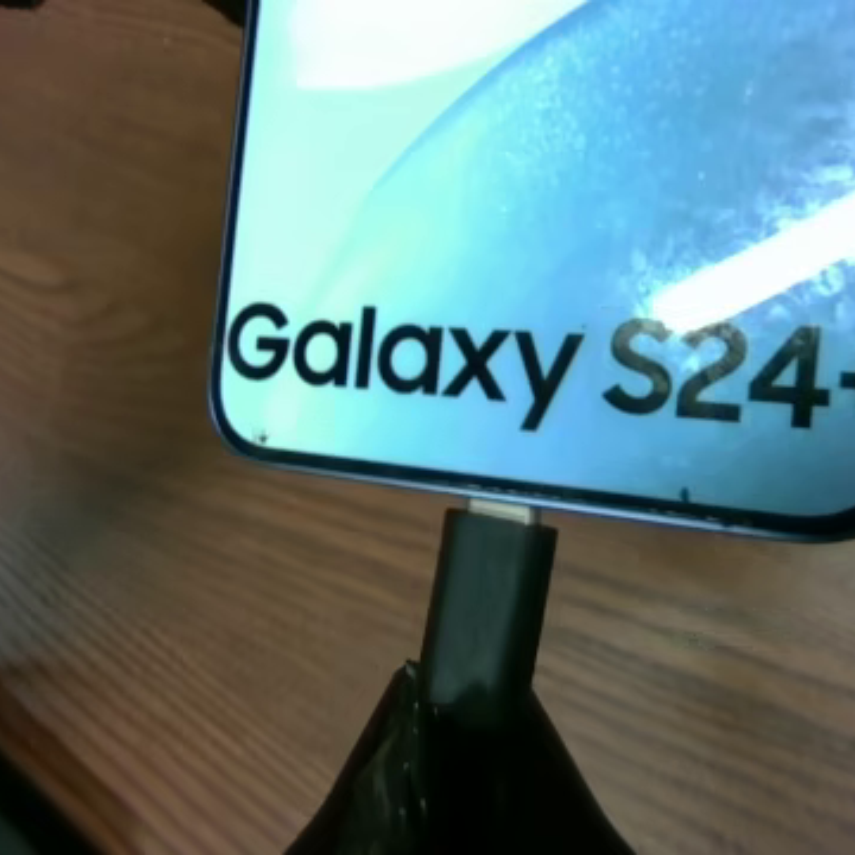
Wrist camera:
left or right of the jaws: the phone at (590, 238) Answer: right
